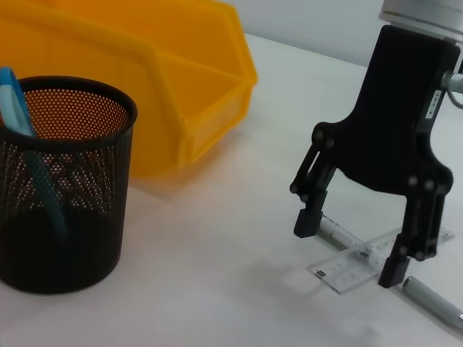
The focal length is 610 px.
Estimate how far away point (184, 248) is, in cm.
41.4
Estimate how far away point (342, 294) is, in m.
0.375
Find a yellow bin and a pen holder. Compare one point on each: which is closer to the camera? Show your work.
Yellow bin: at (61, 16), depth ≈ 43.1 cm
Pen holder: at (56, 185), depth ≈ 32.7 cm
Compare the depths: 32.7 < 43.1
Closer to the camera: pen holder
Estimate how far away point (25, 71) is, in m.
0.466
